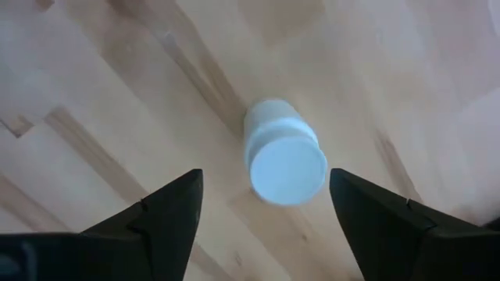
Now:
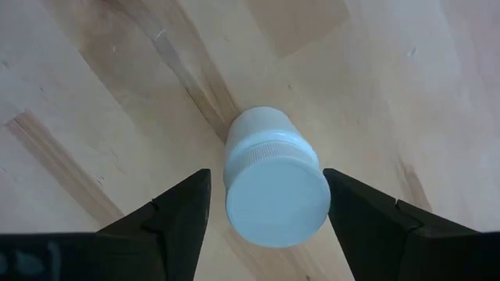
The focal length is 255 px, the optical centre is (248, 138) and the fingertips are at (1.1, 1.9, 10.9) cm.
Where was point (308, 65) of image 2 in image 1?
[294, 55]
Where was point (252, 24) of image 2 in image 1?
[244, 23]
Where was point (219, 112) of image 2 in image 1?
[222, 100]
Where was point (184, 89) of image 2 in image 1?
[190, 81]
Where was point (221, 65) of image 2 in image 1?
[220, 59]
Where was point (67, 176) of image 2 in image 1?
[96, 160]
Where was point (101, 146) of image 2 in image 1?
[122, 132]
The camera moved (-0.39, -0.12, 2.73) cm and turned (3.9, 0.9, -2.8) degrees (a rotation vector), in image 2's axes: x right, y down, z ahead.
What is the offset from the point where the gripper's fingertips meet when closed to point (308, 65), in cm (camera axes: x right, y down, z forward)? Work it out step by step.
In image 1: (294, 55)
Lens distortion: small
With the camera's turn undone = (294, 55) rotated by (-3.9, -0.9, 2.8) degrees = (293, 76)
Shift in x = 293 - 308 = -15 px
Pixels from centre = 293 - 248 = 45 px
Depth = (focal length * move right - pixels from centre * move ahead) / shift = (255 * (-0.39) - 45 * 2.73) / (-15) = (-99.45 - 122.85) / (-15) = -222.3 / (-15) = 14.8 cm
Right of the camera = (x - centre x) * depth / focal length = (308 - 248) * 14.8 / 255 = 3.5 cm
Down from the camera = (y - centre y) * depth / focal length = (65 - 138) * 14.8 / 255 = -4.2 cm
Offset = (right, down, depth) - fingertips = (3.5, -4.2, 14.8) - (1.1, 1.9, 10.9) = (2.4, -6.1, 3.9) cm
Between the fingers? no
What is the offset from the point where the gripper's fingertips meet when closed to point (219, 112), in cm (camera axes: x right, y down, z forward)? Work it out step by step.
In image 1: (222, 100)
Lens distortion: small
With the camera's turn undone = (222, 100) rotated by (-3.9, -0.9, 2.8) degrees = (220, 116)
Shift in y = 116 - 112 = 4 px, too small to triangulate
Depth ~ 14.7 cm
Right of the camera = (x - centre x) * depth / focal length = (219 - 248) * 14.7 / 255 = -1.7 cm
Down from the camera = (y - centre y) * depth / focal length = (112 - 138) * 14.7 / 255 = -1.5 cm
Offset = (right, down, depth) - fingertips = (-1.7, -1.5, 14.7) - (1.1, 1.9, 10.9) = (-2.8, -3.4, 3.8) cm
Between the fingers? no
